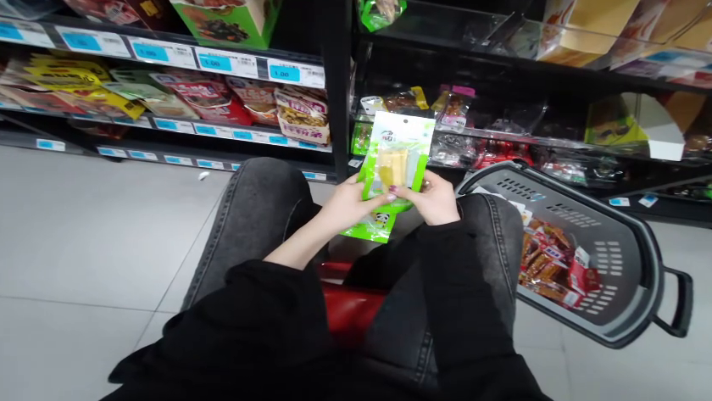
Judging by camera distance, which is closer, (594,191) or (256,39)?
(256,39)

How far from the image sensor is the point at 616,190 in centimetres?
85.9

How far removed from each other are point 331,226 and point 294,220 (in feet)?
0.252

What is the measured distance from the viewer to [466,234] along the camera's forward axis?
13.72 inches

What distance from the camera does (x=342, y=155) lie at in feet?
2.129

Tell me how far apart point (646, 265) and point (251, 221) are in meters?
0.859

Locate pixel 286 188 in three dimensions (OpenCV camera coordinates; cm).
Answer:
(-9.9, -2.6, 41.2)

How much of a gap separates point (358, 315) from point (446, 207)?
26.2cm

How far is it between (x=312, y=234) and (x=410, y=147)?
0.630 feet

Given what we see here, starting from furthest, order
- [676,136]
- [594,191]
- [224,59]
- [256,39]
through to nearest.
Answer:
[594,191]
[676,136]
[224,59]
[256,39]

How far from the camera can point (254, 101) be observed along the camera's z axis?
50.0 cm

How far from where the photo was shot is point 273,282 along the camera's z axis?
32.4cm

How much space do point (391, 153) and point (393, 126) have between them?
4.8 centimetres

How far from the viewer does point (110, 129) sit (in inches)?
35.70

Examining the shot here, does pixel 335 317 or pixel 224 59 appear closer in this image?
pixel 224 59

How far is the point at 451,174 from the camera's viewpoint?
88.6 centimetres

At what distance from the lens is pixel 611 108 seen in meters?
0.538

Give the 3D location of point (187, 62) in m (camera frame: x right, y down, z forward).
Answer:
(-0.232, -0.253, 0.365)

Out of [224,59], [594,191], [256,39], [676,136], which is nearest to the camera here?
[256,39]

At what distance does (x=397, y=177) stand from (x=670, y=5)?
467mm

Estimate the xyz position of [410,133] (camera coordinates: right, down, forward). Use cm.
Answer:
(7.5, -12.2, 35.0)

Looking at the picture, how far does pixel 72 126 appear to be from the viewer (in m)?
0.879
